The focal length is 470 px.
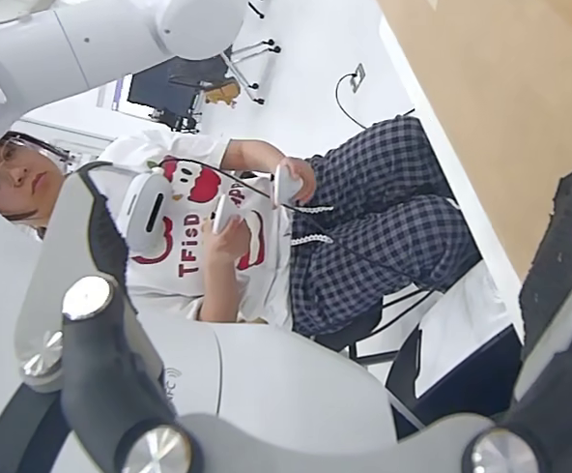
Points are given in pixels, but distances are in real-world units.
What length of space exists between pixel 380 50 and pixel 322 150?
64.3 centimetres

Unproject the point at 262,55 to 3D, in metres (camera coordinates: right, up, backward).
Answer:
(-0.256, 1.548, -3.897)

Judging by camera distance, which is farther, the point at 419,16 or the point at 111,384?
the point at 419,16

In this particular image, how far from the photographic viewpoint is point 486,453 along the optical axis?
5.7 centimetres

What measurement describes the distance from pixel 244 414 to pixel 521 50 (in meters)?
0.346

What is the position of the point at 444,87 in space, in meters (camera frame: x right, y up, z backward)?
(0.062, 0.058, -0.174)

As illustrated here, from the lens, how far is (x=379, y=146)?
2.856 ft

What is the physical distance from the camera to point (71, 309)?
0.082m

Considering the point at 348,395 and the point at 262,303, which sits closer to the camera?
the point at 348,395

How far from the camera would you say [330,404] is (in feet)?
1.437

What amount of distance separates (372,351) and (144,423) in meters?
1.060

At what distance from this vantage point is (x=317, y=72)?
8.955 ft

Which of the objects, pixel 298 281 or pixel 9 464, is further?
pixel 298 281

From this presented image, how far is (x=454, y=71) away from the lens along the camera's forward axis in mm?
163

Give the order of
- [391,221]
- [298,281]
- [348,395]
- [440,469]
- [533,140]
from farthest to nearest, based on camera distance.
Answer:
[298,281], [391,221], [348,395], [533,140], [440,469]

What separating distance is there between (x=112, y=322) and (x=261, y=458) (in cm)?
3.3

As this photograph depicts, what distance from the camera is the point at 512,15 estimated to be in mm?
116

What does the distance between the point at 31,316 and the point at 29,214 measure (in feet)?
2.956

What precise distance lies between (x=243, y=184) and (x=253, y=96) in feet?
9.904

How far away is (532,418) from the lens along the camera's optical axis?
6.4cm

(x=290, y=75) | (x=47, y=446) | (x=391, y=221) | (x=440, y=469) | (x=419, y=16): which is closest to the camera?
(x=440, y=469)

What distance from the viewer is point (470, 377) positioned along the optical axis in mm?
725

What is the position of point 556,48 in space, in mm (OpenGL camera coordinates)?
(65, 45, -99)
